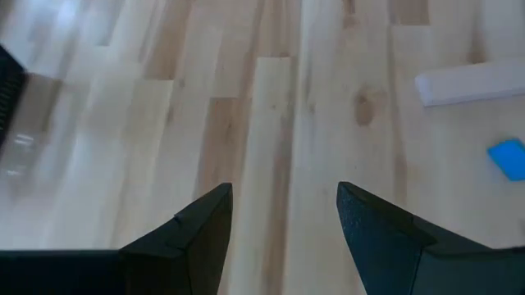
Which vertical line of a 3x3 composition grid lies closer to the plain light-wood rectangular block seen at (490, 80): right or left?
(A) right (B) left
A
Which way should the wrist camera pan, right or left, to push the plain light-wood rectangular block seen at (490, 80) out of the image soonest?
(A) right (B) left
B
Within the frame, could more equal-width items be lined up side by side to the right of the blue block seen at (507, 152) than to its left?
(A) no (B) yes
A
